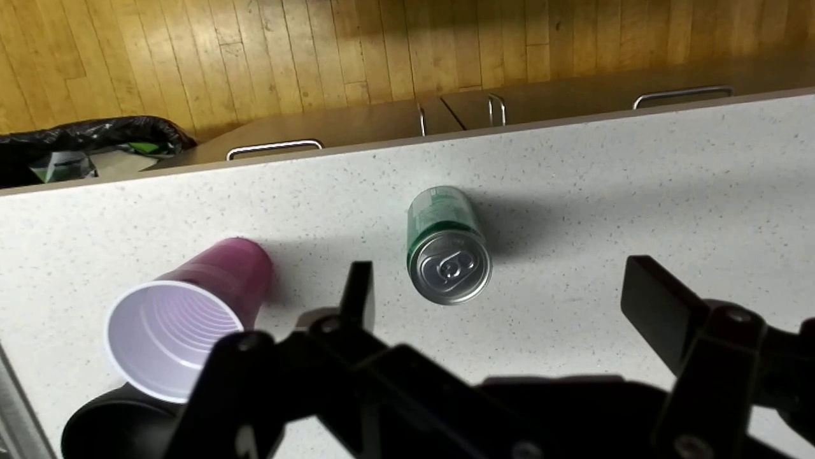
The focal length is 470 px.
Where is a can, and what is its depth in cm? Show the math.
Location: (448, 255)
Edge pixels: (407, 258), (482, 233)
Apparent span = √((482 - 407)² + (258 - 233)²) = 79 px
Real span ≈ 5.0 cm
Depth = focal length · real span / apparent span = 470 · 5.0 / 79 = 29.7 cm
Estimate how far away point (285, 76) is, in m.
1.217
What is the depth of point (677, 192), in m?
0.391
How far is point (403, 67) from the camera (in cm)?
121.6
